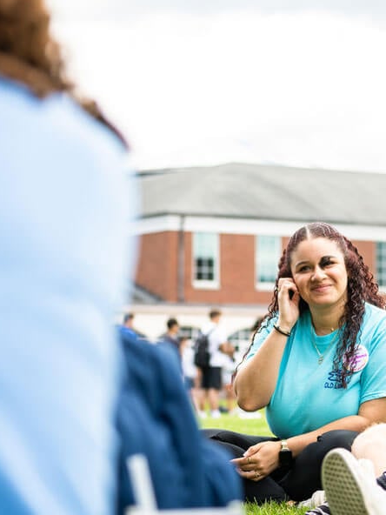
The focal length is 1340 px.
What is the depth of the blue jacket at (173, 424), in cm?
212.7
